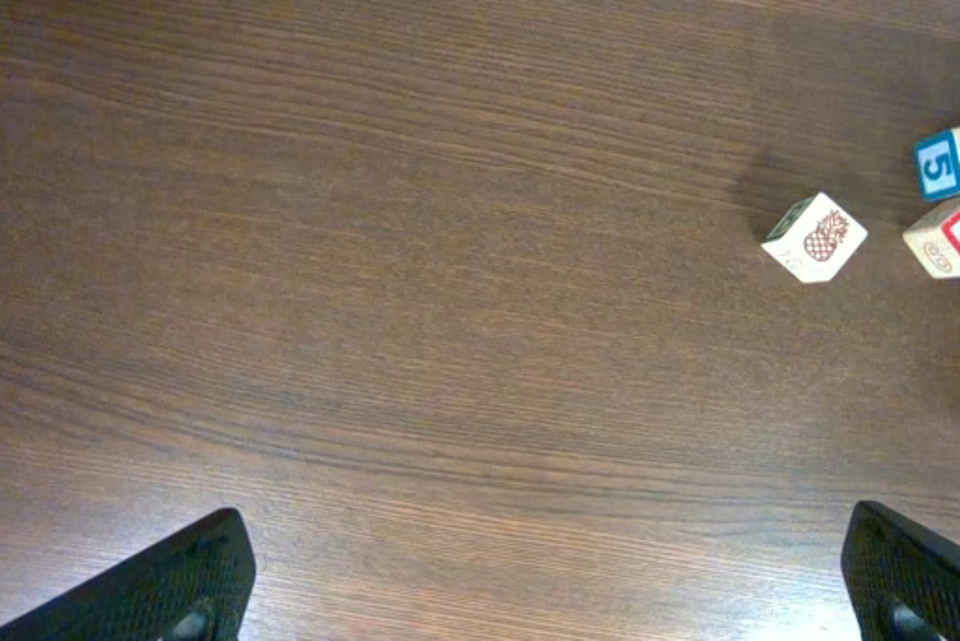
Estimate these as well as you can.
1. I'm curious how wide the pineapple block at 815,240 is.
Roughly 3.5 cm.
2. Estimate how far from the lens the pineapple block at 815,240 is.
I'd estimate 28.2 cm.
